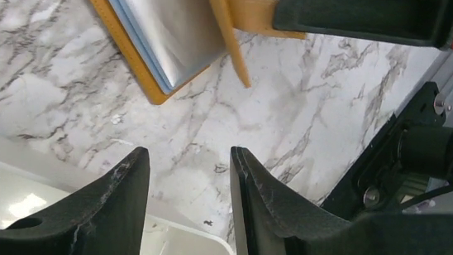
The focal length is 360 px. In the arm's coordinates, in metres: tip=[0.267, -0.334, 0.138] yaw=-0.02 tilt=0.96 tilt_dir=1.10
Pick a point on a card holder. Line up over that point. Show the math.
Card holder: pixel (243, 13)
Spot straight below the gripper: (105, 130)
Error right in the image ~ 0.052 m
Error up in the image ~ 0.070 m
Image right, in the arm's axes = (cos(yaw), sin(yaw)) = (cos(-0.02), sin(-0.02)) = (1.000, -0.020)
Image up, in the arm's axes = (-sin(yaw), cos(yaw)) = (0.020, 1.000)
Move = error right * image right + error up * image up = 0.052 * (1.000, -0.020) + 0.070 * (0.020, 1.000) = (0.053, 0.069) m
Goal = tip + move = (0.267, -0.334) + (0.053, 0.069) = (0.320, -0.265) m
Length of the move = sqrt(0.053**2 + 0.069**2) = 0.087 m
Already lined up (within 0.02 m)? 0.087 >= 0.02, so no
